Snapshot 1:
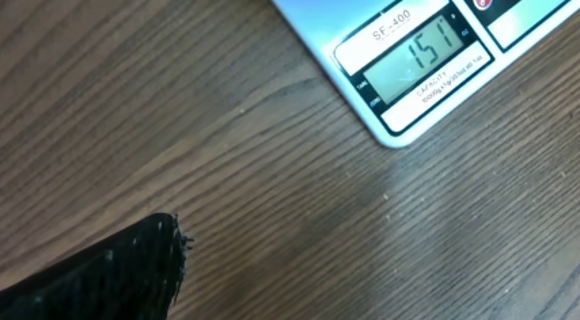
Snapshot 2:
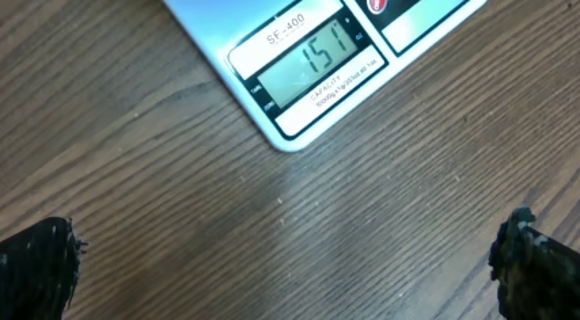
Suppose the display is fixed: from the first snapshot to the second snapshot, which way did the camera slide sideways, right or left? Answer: right
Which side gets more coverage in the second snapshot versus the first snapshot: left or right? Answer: right
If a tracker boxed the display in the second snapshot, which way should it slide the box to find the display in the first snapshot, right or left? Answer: right
